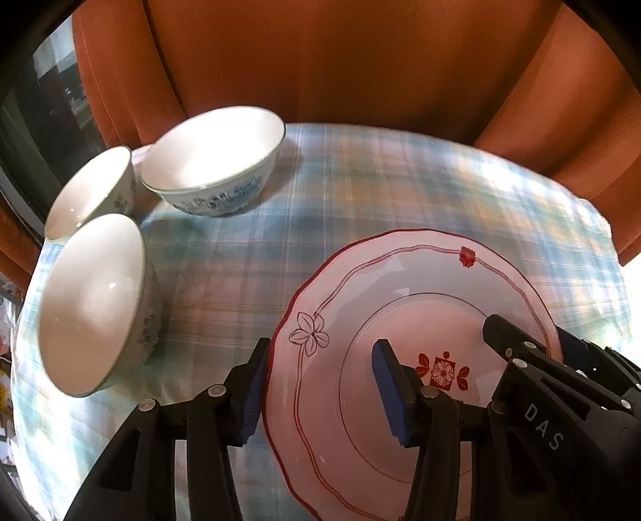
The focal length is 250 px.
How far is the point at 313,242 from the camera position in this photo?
20.3 cm

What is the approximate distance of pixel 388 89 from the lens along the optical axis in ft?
0.770

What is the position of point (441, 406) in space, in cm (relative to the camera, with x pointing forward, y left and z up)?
(6.5, -3.8, -4.0)

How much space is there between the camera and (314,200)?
0.733ft

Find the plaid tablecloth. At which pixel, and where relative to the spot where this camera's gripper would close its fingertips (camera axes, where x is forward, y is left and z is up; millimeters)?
[361, 192], offset (102, -38, 121)

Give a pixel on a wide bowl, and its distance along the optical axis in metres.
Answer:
(212, 160), 0.205 metres

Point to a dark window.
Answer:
[48, 104]

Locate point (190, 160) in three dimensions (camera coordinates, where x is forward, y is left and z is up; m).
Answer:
(0.193, 0.128, 0.115)

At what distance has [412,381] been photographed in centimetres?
8.1

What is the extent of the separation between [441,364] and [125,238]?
0.208 metres

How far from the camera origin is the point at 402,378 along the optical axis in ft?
0.271

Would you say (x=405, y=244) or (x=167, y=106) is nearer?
(x=405, y=244)

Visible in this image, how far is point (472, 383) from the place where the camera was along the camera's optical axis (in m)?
0.115

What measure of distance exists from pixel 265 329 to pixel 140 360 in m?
0.090

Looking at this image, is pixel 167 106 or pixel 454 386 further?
pixel 167 106

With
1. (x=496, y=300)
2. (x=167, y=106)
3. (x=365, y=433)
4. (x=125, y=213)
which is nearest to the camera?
(x=365, y=433)

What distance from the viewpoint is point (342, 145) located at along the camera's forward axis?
26.2 cm

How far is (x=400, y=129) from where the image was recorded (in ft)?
0.954

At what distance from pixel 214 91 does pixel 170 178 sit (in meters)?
0.151

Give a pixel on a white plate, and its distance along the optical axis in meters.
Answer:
[401,289], 0.136 meters

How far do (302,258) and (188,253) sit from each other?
0.101 meters
